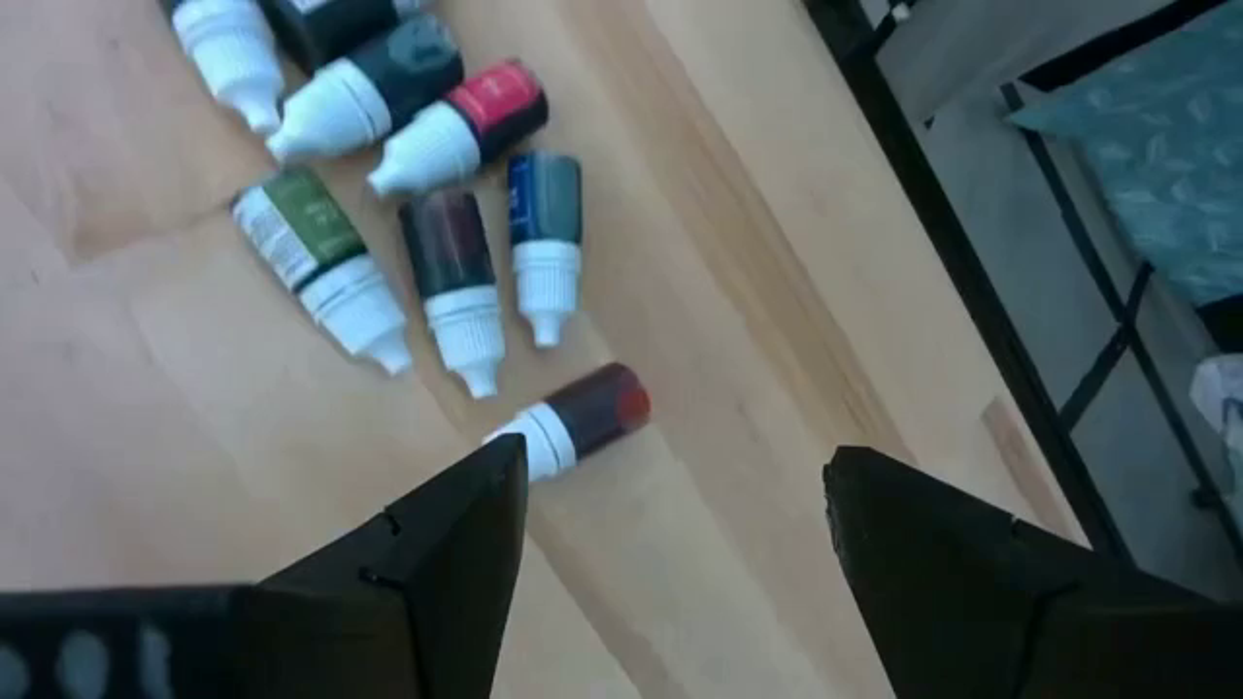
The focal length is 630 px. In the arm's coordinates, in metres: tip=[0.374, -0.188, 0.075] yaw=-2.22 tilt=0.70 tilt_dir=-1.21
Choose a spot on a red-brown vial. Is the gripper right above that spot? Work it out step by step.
Red-brown vial: pixel (579, 416)
Going straight down, the gripper lands at: (570, 478)
Gap right in the picture ≈ -0.003 m
Gap up in the picture ≈ 0.014 m
Picture right, in the arm's axes = (cos(yaw), sin(yaw)) = (cos(-2.22), sin(-2.22)) = (-0.605, -0.797)
Picture up, in the arm's axes = (-sin(yaw), cos(yaw)) = (0.797, -0.605)
Move = gap right * picture right + gap up * picture up = -0.003 * (-0.605, -0.797) + 0.014 * (0.797, -0.605) = (0.013, -0.006) m
New position = tip + move = (0.374, -0.188) + (0.013, -0.006) = (0.387, -0.194) m
Length of the move = sqrt(0.013^2 + (-0.006)^2) = 0.014 m
Lined up (within 0.02 m)? 0.014 < 0.02, so yes
